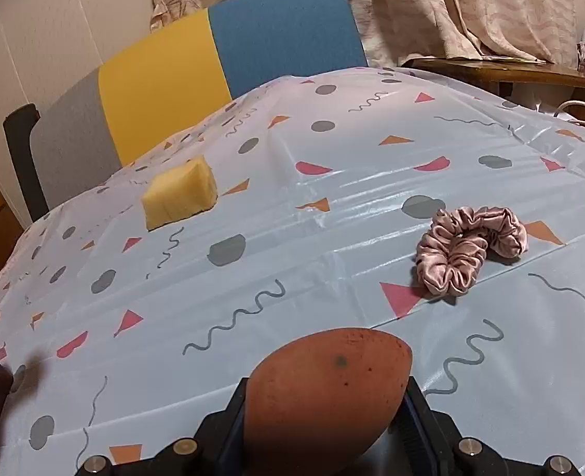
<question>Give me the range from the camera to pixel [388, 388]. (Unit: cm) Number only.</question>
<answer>8.5</answer>
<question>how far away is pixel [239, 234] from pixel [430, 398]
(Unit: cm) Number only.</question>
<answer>17.8</answer>
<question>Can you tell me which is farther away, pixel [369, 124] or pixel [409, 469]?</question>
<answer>pixel [369, 124]</answer>
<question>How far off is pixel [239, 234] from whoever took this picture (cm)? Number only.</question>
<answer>24.1</answer>
